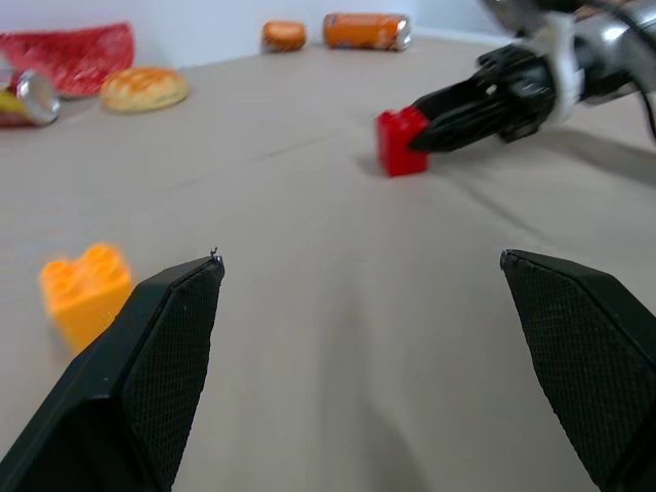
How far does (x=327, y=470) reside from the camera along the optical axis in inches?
5.34

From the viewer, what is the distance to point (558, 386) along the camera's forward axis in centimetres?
7.8

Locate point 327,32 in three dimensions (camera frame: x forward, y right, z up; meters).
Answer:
(0.724, -0.001, 0.389)

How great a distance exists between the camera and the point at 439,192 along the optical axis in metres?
0.289

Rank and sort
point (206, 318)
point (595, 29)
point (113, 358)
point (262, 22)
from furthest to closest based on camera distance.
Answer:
point (262, 22) → point (595, 29) → point (206, 318) → point (113, 358)

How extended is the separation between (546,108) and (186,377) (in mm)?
283

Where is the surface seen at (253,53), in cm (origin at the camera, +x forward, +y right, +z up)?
(75.0, -13.9, 36.3)

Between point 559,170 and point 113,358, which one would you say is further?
point 559,170

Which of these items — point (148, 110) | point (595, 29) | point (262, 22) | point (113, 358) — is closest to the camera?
point (113, 358)

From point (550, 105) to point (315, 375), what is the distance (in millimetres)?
234

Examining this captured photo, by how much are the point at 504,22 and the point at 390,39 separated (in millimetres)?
475

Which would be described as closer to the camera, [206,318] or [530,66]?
[206,318]

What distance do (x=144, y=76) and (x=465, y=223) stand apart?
0.414 m

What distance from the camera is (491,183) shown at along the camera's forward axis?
295mm

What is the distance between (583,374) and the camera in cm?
7.0

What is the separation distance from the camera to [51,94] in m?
0.439

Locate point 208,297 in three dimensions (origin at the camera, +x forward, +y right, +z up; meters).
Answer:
(0.091, -0.027, -0.011)

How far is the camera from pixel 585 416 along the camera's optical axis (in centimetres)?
7.0

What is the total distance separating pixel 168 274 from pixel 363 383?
10.7 centimetres

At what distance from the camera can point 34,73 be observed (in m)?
0.412

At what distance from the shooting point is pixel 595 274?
0.075 metres

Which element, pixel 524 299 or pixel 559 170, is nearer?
pixel 524 299

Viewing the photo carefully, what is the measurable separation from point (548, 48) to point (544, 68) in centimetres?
1.2
